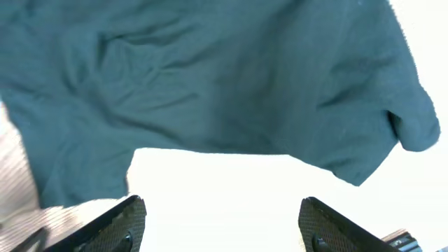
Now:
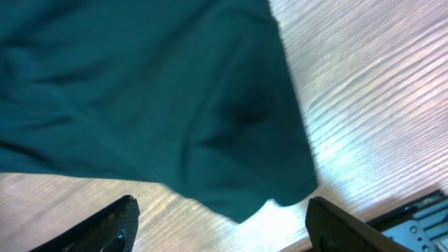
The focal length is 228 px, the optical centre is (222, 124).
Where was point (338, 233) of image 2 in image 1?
on the gripper
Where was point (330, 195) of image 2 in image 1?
hidden
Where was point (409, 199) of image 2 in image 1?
[384, 239]
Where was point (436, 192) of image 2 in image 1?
[405, 234]
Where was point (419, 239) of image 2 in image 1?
out of view
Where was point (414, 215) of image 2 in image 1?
out of view
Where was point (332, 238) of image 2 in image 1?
on the gripper
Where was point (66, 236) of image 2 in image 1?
on the gripper
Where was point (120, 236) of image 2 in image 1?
on the gripper
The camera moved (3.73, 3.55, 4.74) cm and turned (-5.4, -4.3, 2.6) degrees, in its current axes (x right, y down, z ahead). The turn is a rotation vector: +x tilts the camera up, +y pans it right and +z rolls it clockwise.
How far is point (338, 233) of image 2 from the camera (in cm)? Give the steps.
In image 1: it moves with the camera, so can't triangulate
Depth by eye ~ 7.1 cm
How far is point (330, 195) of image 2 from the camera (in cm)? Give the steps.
In image 1: hidden, so can't triangulate
Depth by eye ~ 32.1 cm
